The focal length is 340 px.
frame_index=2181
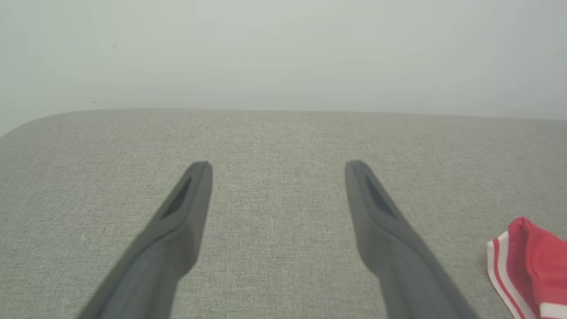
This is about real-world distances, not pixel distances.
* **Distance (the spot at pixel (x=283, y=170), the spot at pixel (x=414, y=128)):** 201 mm
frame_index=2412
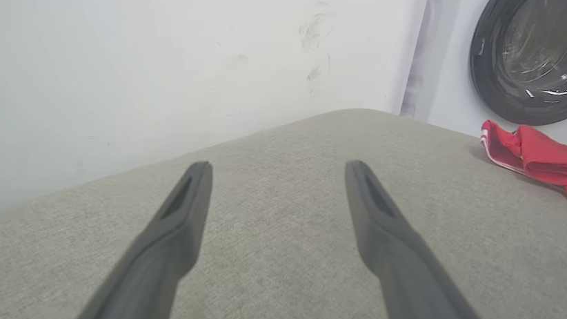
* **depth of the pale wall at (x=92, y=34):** 405 mm
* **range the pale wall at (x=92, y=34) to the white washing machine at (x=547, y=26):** 1145 mm
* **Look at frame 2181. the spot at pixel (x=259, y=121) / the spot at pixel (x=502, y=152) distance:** 296 mm
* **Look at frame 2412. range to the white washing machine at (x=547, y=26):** 925 mm
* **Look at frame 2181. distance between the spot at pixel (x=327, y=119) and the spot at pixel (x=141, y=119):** 247 mm
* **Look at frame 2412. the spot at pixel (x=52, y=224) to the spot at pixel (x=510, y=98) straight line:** 1142 mm
